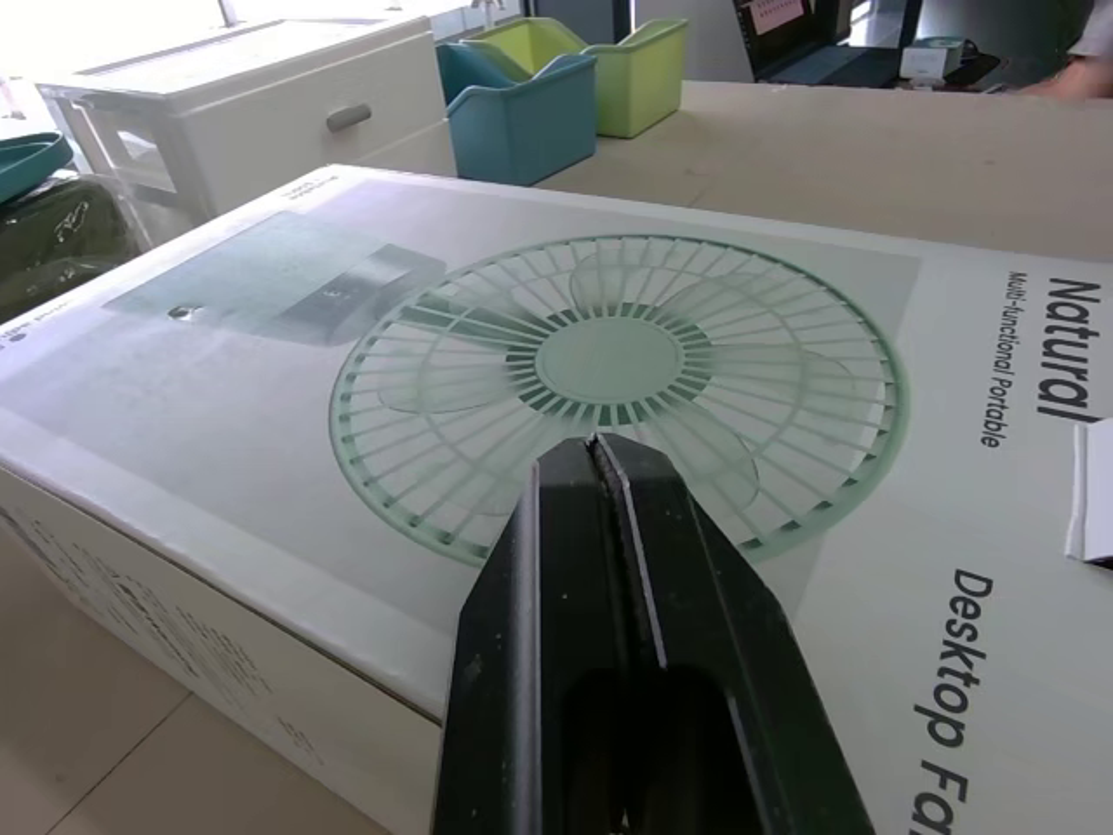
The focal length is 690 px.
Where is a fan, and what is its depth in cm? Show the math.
Pixel: (708, 352)
Opposite edges: (332, 403), (903, 392)
Size in the image = √((903 − 332)² + (403 − 392)²) = 571 px
Physical size ≈ 10.7 cm
Depth = focal length × physical size / size in the image = 690 × 10.7 / 571 = 12.9 cm
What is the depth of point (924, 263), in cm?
15.6
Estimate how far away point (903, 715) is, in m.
0.078
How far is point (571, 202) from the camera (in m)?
0.199
